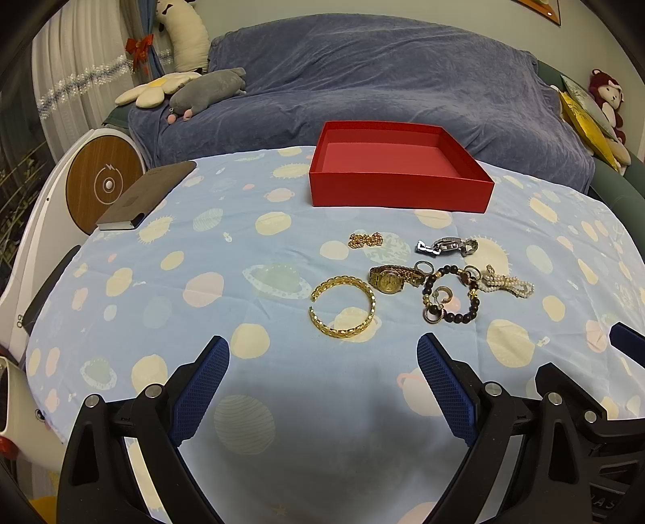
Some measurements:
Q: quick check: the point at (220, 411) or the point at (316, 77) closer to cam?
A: Of the point at (220, 411) and the point at (316, 77), the camera is closer to the point at (220, 411).
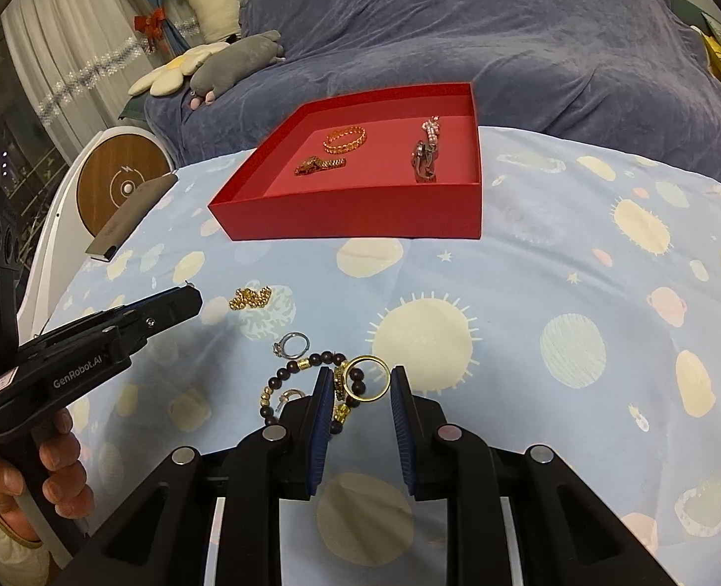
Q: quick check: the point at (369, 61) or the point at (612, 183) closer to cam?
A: Of the point at (369, 61) and the point at (612, 183), the camera is closer to the point at (612, 183).
